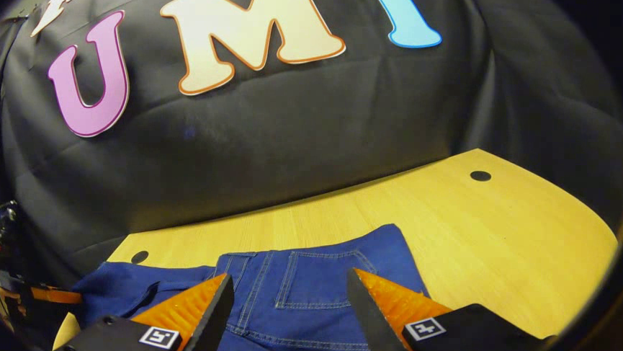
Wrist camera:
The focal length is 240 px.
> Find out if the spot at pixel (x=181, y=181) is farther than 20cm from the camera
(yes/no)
Yes.
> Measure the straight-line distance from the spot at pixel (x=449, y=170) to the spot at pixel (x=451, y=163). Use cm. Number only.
5.0
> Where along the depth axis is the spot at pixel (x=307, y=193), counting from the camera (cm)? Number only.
58.3
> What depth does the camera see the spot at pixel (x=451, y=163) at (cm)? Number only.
57.6
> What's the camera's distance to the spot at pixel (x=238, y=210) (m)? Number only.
0.576
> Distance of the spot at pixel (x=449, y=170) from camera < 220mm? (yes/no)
No.
